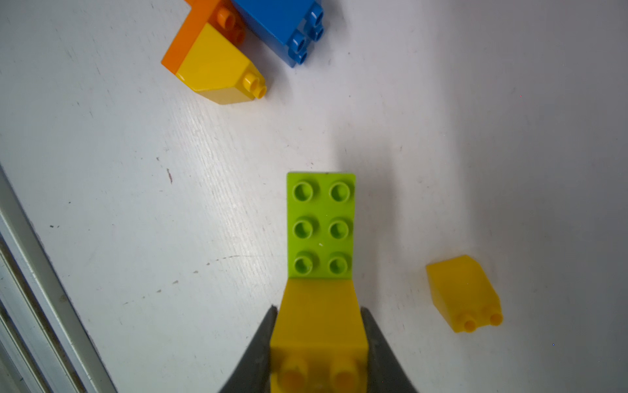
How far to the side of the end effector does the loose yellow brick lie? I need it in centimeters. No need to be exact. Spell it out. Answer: Right by ten centimetres.
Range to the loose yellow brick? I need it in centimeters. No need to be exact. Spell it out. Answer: Fourteen centimetres.
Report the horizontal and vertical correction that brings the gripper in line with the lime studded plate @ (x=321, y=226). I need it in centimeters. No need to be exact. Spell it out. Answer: Right by zero centimetres, up by three centimetres.
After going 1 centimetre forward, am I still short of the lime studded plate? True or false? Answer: True.
